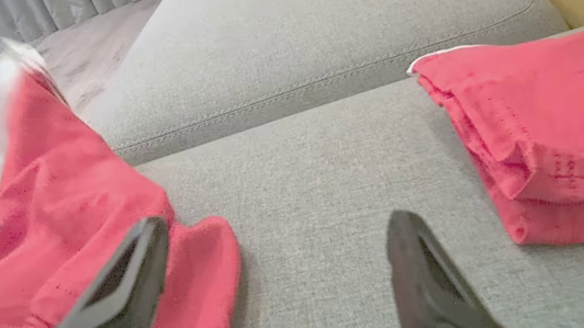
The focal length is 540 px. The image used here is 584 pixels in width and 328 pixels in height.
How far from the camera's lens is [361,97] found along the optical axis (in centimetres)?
39.2

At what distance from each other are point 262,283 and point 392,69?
0.360 m

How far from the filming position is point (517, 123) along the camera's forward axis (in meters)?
0.226

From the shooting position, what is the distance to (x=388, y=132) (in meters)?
0.319

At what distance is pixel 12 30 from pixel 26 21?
11.8 cm

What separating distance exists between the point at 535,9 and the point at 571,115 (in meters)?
0.390

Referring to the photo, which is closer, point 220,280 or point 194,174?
point 220,280

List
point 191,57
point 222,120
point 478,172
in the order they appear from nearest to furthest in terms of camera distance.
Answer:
point 478,172 < point 222,120 < point 191,57

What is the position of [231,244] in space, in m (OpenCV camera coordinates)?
(-0.027, 0.035, 0.236)

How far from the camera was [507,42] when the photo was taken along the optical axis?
1.769 feet

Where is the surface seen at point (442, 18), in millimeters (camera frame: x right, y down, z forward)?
(150, -145, 556)

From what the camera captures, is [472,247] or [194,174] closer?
[472,247]

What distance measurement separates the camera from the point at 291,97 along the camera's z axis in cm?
55.3

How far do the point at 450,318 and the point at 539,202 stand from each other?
0.136m

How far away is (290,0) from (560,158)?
1.798 ft

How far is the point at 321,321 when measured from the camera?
204 millimetres

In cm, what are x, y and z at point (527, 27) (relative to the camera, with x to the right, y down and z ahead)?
(23.0, -13.3, 54.5)

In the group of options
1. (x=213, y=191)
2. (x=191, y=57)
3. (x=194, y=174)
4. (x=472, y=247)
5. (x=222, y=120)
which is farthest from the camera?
(x=191, y=57)

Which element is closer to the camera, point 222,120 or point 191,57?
point 222,120

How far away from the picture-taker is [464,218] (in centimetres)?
22.9

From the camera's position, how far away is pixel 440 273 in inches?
3.60

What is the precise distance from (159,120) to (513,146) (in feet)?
1.438

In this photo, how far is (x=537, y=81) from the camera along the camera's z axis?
242mm
